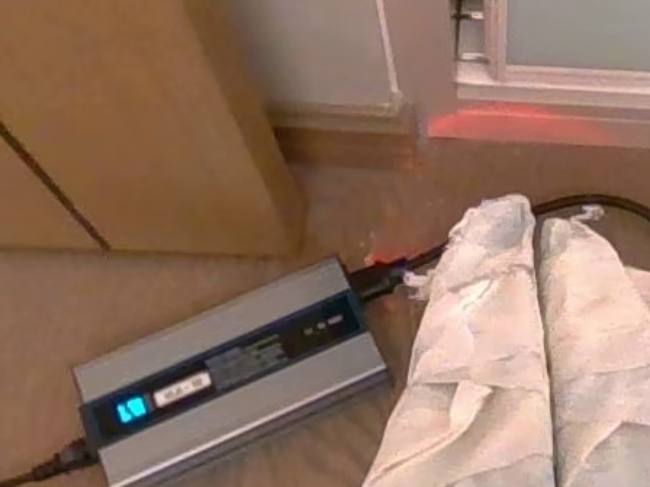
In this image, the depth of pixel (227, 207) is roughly 29.2 inches.
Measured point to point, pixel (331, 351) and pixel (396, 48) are 9.5 inches apart.
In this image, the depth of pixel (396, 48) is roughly 29.3 inches.
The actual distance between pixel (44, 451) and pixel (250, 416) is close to 7.6 inches.
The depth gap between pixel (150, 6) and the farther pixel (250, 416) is 8.0 inches.
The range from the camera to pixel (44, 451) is 31.5 inches.
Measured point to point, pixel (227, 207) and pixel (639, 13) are 13.7 inches apart.
